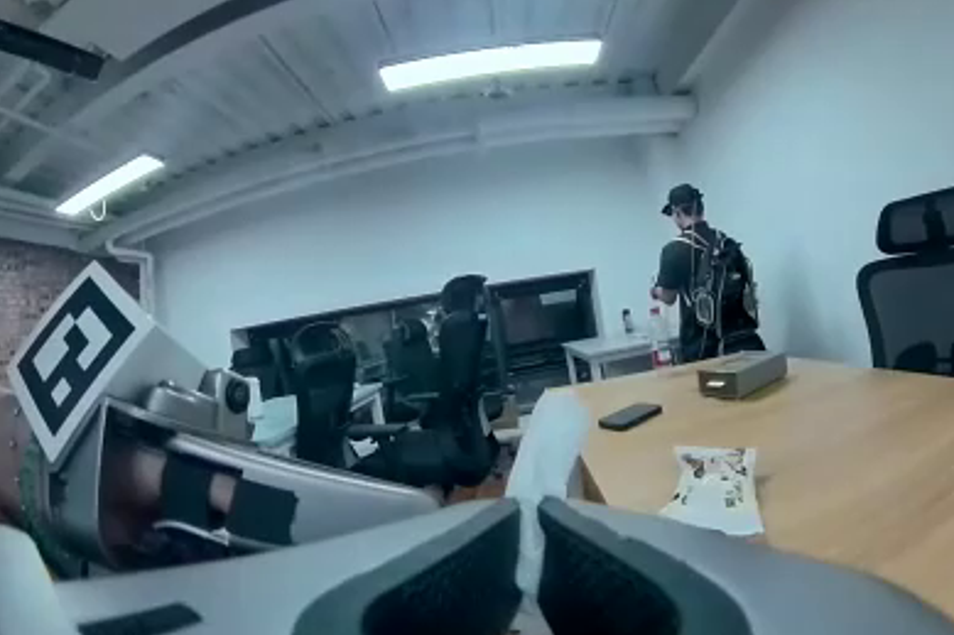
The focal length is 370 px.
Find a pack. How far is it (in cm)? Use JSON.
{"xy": [719, 481], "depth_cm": 38.2}
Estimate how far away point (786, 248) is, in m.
1.883
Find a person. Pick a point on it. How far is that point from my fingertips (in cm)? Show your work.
Where the fingertips would meet: at (504, 495), depth ≈ 10.7 cm
Person: at (700, 290), depth ≈ 175.7 cm
Forward = object depth - fingertip depth = 175.7 - 10.7 = 165.0 cm
Right of the fingertips ≈ 87.1 cm
Down from the fingertips ≈ -20.6 cm
Straight-line distance = √(forward² + right² + down²) = √(165.0² + 87.1² + (-20.6)²) = 187.7 cm
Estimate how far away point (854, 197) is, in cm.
134.0
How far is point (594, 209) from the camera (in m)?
3.146
